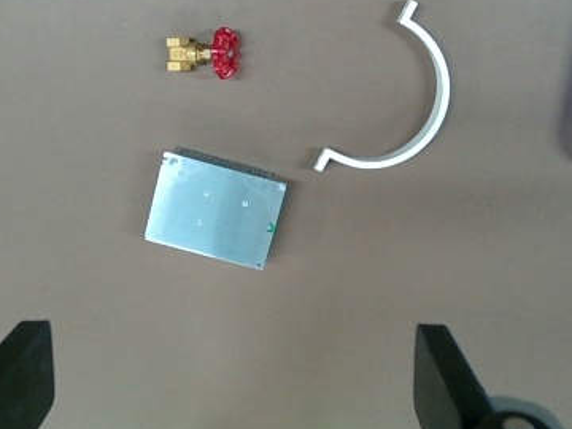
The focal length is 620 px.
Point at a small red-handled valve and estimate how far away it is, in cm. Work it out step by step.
Position in the image: (188, 53)
Endpoints: (169, 53), (239, 53)
Span in the image = 239 - 169 = 70 px
Physical span ≈ 7.2 cm
Distance from the camera = focal length · physical span / span in the image = 620 · 7.2 / 70 = 63.8 cm
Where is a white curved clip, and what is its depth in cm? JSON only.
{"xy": [442, 102], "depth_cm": 63.0}
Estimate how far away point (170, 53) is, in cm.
62.7
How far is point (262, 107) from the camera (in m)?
0.656
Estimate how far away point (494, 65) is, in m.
0.642
